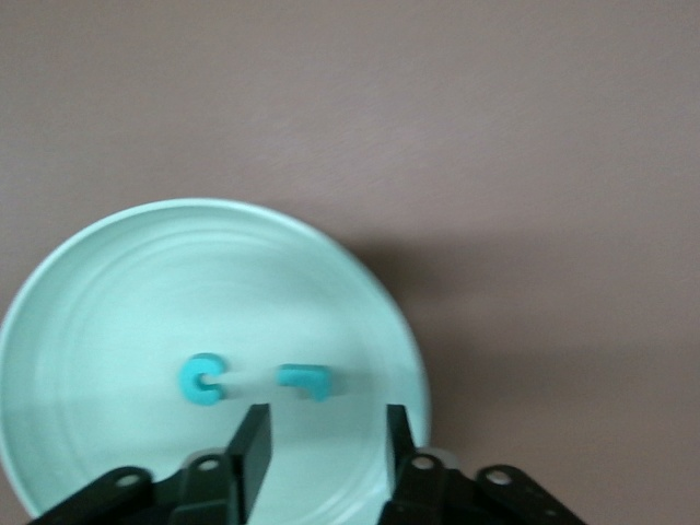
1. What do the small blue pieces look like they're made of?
They look like they're made of plastic or foam.
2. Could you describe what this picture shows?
A pale mint-green round plate holding two small blue letter-like pieces sits on a plain brownish surface, with the black jaws of a gripper at the bottom edge.
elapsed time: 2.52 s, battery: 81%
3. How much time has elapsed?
The elapsed time is 2.52 s.
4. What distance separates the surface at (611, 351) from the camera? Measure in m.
0.205
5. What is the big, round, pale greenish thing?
A plate
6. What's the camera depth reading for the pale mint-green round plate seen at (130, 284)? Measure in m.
0.198
